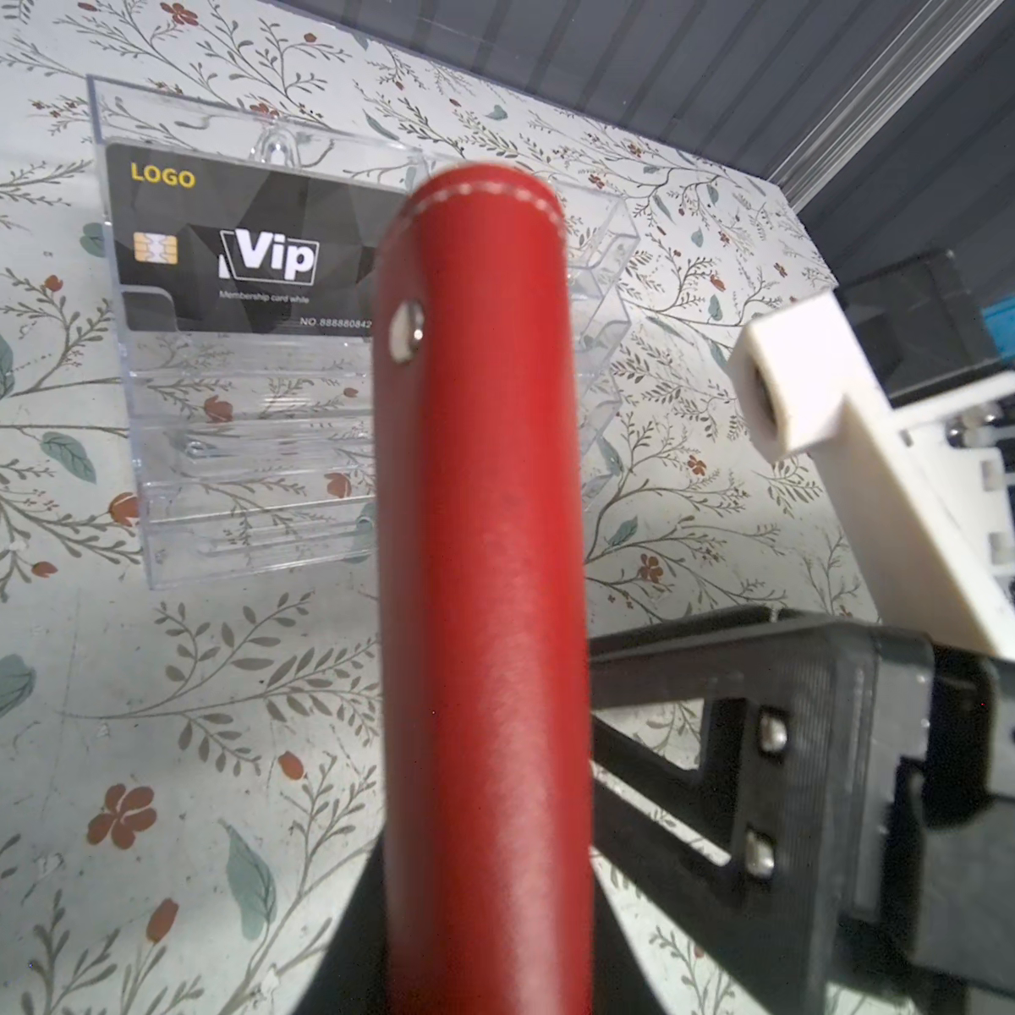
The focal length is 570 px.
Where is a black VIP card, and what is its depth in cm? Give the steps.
Position in the image: (245, 248)
Edges: (230, 332), (256, 165)
Span in the image = √((256 − 230)² + (332 − 165)²) = 169 px
Real span ≈ 5.1 cm
Distance from the camera = focal length × real span ÷ span in the image = 570 × 5.1 ÷ 169 = 17.2 cm
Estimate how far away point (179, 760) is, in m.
0.178
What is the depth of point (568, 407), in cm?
6.4
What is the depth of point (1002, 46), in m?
0.523
